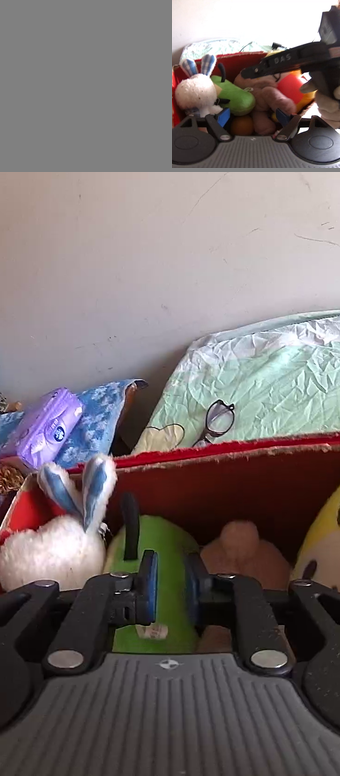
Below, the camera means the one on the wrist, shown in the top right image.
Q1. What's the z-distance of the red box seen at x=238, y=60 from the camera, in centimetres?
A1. 23.2 cm

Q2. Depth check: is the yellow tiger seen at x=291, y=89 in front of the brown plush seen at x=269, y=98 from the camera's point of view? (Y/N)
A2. N

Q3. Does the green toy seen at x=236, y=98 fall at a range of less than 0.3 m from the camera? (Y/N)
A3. Y

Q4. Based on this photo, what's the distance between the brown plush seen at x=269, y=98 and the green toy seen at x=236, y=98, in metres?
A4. 0.058 m

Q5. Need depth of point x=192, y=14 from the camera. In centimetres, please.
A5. 33.6 cm

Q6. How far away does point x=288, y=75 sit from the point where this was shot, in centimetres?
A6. 21.3 cm

